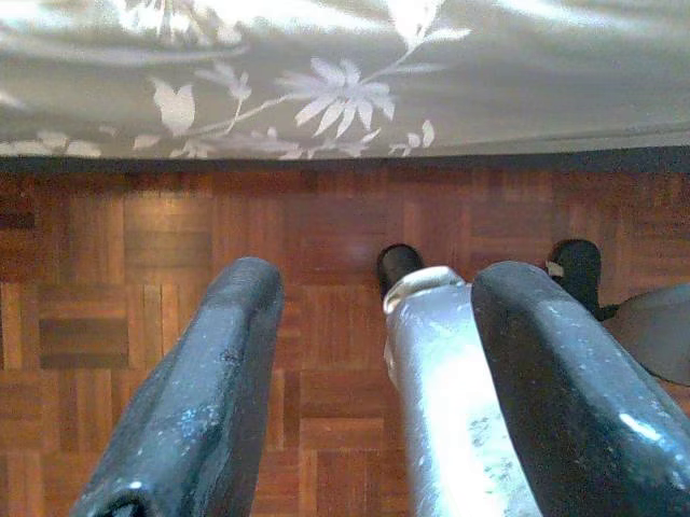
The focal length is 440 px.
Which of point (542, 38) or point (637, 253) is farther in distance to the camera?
point (637, 253)

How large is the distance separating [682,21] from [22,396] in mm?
891

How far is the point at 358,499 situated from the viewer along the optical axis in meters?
0.695

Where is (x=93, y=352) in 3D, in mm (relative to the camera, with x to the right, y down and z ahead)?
(-389, 145, 669)

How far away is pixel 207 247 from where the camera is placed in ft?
2.143

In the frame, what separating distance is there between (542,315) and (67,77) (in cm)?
30.5

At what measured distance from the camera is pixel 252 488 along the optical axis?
0.229ft

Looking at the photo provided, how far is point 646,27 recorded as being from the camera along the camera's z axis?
240mm

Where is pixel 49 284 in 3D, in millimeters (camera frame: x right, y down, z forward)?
(-453, 39, 662)

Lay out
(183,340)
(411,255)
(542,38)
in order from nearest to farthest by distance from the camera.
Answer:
(183,340), (542,38), (411,255)

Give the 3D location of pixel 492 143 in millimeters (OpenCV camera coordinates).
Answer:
(128, -100, 372)

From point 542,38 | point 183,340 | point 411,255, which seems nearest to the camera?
point 183,340

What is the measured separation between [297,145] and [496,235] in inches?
16.07

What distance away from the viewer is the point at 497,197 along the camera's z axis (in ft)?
2.144

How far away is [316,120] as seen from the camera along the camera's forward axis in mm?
327

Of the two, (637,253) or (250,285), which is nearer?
(250,285)

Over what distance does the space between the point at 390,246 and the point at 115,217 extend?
418 millimetres

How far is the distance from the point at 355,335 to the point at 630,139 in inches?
17.44

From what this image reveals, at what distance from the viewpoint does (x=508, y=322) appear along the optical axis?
0.084m

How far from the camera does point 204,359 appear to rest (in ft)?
0.203

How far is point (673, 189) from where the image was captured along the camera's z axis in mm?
659

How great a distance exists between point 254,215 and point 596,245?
1.728ft

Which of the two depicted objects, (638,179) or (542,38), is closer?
(542,38)
